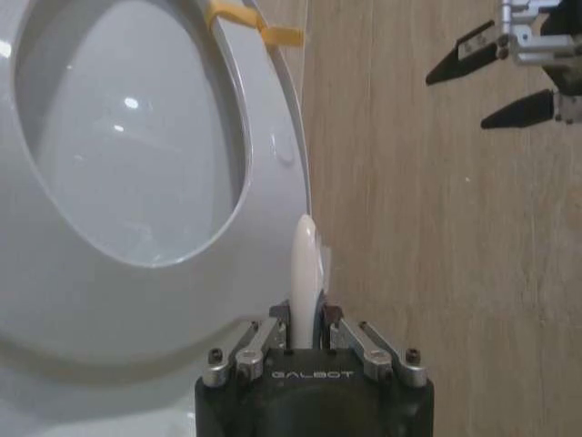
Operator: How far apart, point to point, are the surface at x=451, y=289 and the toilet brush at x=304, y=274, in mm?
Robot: 436 millimeters
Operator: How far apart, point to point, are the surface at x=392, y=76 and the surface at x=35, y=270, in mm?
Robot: 678 millimeters
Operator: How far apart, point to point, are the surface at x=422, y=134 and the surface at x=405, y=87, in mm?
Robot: 100 millimeters
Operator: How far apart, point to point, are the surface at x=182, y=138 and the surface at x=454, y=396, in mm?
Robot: 527 millimeters
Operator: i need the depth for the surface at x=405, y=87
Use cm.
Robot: 64.2 centimeters
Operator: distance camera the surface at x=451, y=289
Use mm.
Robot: 513 millimeters
